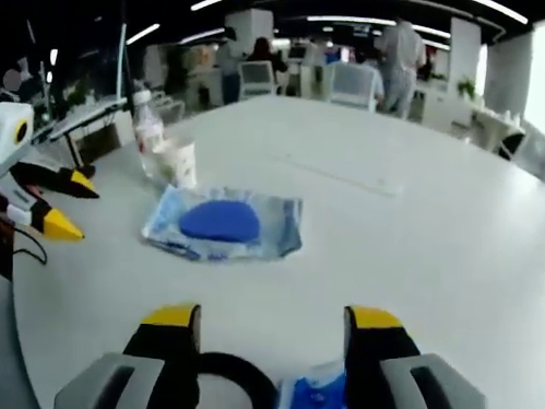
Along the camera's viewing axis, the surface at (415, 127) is 69.8 cm out.
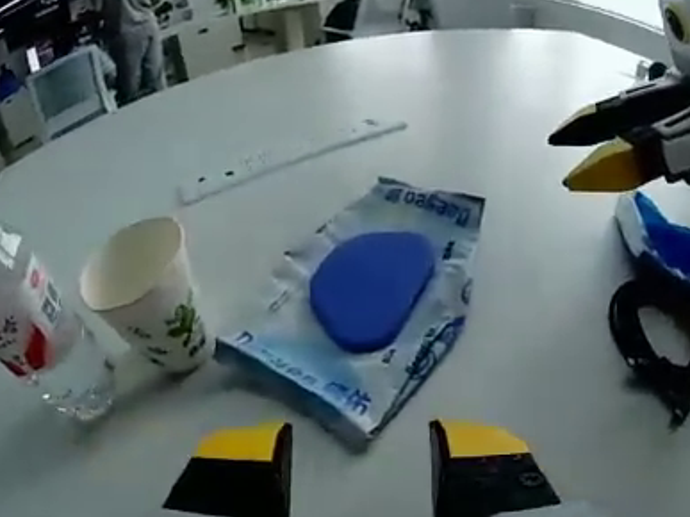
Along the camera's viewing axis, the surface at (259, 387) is 21.4 cm out.
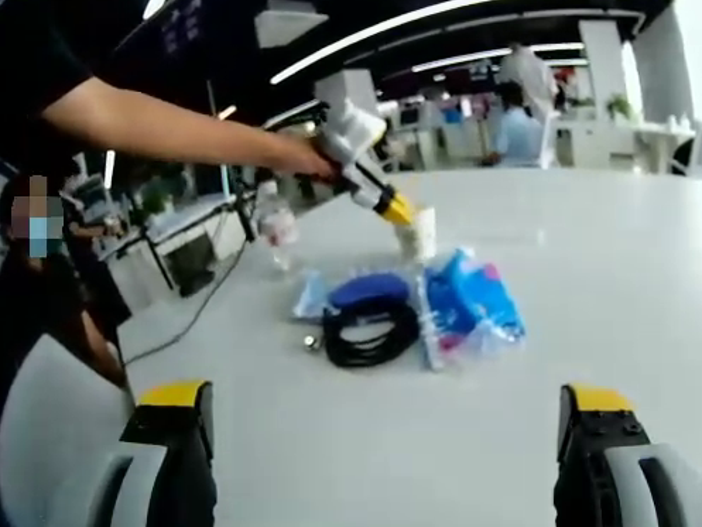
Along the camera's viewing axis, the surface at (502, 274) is 37.5 cm out.
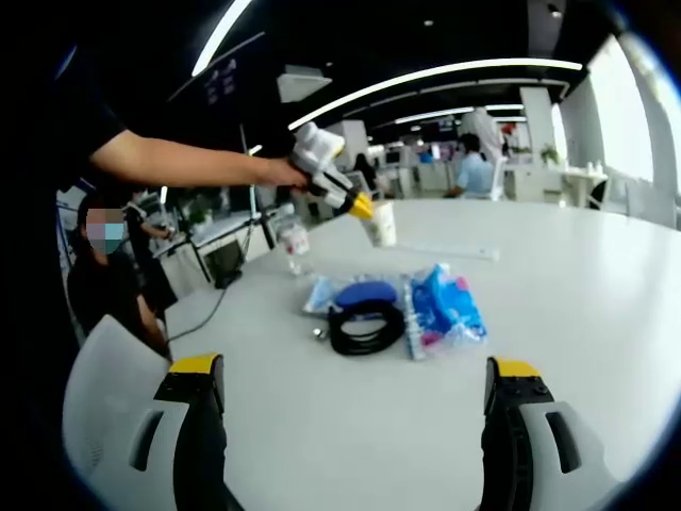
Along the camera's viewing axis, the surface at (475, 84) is 318.8 cm out.
